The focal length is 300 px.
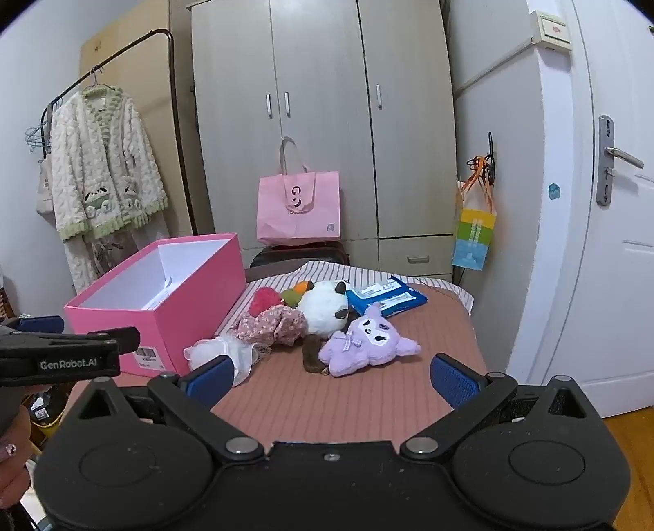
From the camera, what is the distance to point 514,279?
712 millimetres

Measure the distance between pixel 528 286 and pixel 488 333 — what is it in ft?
0.96

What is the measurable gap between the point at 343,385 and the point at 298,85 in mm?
1123

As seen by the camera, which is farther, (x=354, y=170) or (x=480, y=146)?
(x=354, y=170)

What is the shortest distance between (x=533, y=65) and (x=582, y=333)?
28.87 inches

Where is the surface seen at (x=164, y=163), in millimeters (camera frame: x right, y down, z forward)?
(-803, -604, 1214)

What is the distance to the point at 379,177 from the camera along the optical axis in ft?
3.81

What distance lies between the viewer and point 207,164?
1137mm

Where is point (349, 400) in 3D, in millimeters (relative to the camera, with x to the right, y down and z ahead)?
(20, 126, 325)

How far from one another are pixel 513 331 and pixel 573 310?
0.19 m

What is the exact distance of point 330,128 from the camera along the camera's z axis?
3.519 ft

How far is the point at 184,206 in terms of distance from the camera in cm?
132.4

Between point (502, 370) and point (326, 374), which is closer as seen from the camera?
point (326, 374)

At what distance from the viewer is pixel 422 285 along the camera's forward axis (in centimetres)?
57.6

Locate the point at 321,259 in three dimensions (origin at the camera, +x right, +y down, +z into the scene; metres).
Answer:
(-0.035, -0.103, 1.087)

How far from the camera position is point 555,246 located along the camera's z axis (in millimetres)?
584

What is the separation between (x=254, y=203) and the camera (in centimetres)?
121.0

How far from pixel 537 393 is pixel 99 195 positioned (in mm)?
1326

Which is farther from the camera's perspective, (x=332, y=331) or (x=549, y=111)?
(x=549, y=111)

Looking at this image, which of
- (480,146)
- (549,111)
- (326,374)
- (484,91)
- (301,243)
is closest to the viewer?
(326,374)

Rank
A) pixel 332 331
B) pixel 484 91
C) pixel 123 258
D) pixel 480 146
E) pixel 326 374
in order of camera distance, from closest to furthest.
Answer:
pixel 326 374 → pixel 332 331 → pixel 484 91 → pixel 480 146 → pixel 123 258

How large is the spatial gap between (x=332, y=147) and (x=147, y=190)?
828 millimetres

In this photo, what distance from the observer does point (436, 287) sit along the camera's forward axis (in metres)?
0.57
